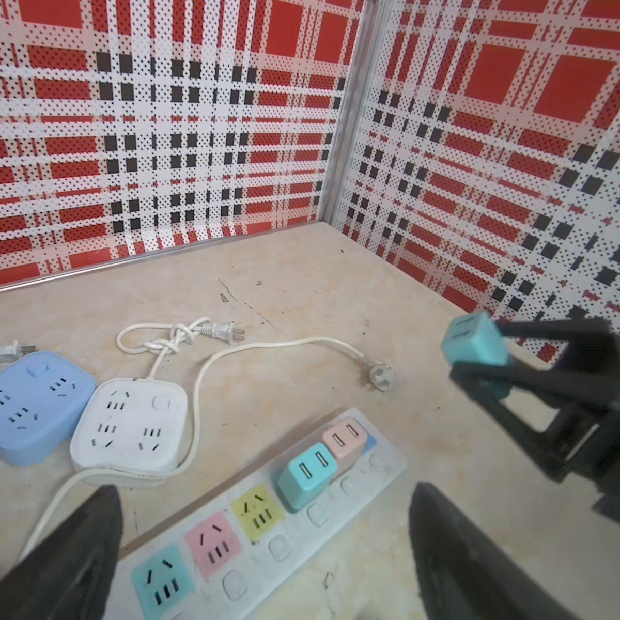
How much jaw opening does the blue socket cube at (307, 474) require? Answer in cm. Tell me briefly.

Somewhere near 3.2 centimeters.

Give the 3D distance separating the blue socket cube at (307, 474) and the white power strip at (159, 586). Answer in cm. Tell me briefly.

Roughly 12.8 centimeters.

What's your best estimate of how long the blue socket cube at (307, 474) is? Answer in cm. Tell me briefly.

That's around 5.1 centimeters.

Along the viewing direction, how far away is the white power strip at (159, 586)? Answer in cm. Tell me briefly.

Looks like 24.6 centimeters.

